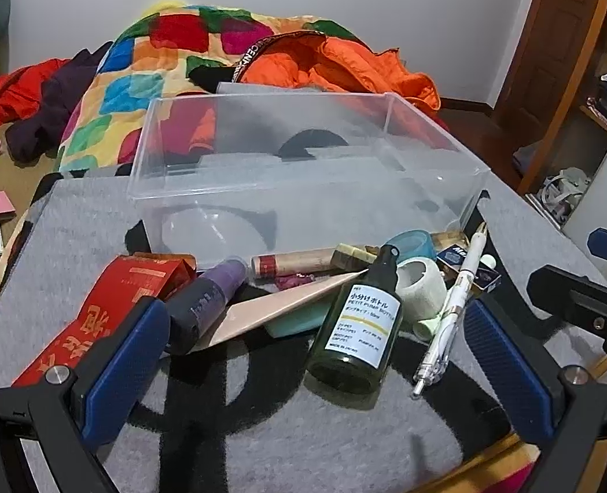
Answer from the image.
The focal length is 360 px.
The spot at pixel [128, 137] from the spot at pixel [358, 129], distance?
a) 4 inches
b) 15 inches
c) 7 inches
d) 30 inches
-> b
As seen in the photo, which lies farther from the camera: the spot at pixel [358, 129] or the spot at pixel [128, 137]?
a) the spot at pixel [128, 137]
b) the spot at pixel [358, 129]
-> a
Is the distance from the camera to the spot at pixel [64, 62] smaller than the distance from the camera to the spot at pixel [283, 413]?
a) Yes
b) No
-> b
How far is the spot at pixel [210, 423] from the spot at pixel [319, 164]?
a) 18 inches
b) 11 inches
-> b
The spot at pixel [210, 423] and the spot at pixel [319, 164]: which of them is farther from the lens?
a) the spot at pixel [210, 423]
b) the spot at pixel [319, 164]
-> b
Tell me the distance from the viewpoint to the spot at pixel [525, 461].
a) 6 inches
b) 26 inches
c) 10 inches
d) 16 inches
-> a
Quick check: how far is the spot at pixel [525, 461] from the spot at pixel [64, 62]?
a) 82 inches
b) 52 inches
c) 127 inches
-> b
